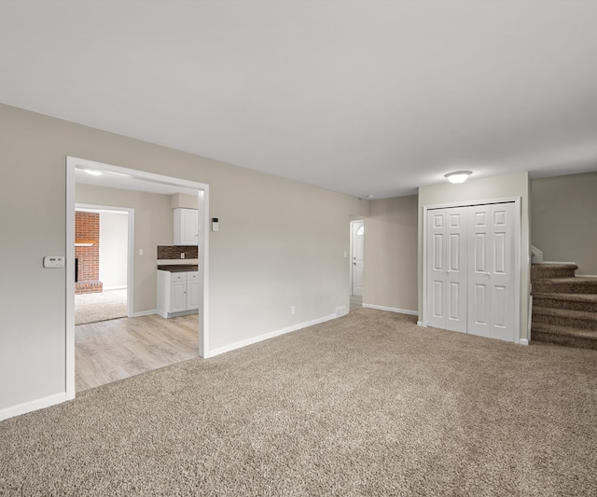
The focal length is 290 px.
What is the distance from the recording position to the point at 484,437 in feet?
6.94

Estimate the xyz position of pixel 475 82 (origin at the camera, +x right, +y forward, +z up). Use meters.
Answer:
(1.19, 1.97, 1.12)

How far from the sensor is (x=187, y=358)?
3.63 m

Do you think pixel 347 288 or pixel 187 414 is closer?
pixel 187 414

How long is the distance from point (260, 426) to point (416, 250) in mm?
4800

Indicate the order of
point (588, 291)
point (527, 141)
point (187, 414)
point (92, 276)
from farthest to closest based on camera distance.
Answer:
point (92, 276)
point (588, 291)
point (527, 141)
point (187, 414)

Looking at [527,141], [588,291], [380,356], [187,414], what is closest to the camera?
[187,414]

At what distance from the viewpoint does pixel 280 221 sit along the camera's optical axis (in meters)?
4.65

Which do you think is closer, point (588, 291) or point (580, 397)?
point (580, 397)

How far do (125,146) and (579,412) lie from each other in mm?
4770

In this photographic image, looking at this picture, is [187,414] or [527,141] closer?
[187,414]

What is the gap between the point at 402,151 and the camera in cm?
335

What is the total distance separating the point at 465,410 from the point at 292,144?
118 inches

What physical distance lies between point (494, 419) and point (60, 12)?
12.5 feet

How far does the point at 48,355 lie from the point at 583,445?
13.7ft

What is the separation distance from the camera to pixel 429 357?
365cm

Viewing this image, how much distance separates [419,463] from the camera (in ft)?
6.08

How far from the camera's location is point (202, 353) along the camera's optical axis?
12.0ft

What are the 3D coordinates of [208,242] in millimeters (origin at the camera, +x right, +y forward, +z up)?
(-1124, 3654, 70)

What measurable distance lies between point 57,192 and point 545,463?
4172 mm

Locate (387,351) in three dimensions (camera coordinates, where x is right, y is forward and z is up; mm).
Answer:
(1184, 3889, -1364)

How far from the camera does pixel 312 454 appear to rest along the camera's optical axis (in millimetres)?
1931

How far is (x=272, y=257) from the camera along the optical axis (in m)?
4.54
